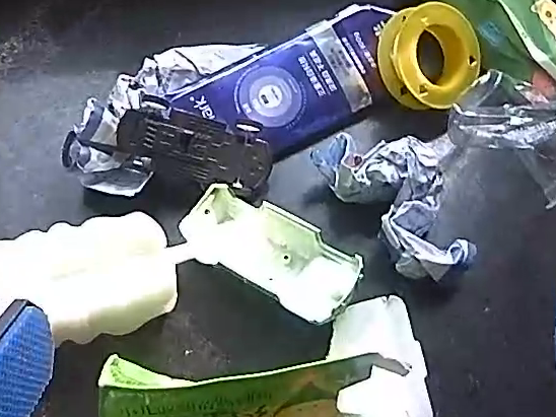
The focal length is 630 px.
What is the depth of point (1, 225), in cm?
28.2
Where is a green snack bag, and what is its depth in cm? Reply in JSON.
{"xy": [509, 7], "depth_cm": 34.0}
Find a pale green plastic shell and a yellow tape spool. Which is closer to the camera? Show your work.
Pale green plastic shell: pixel (276, 251), depth ≈ 26.1 cm
Yellow tape spool: pixel (423, 58), depth ≈ 33.4 cm
Comparison: 26.1 < 33.4
Closer to the camera: pale green plastic shell
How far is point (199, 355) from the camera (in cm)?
25.4
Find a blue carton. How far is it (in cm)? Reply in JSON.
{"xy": [286, 88], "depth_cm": 31.8}
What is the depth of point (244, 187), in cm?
29.6
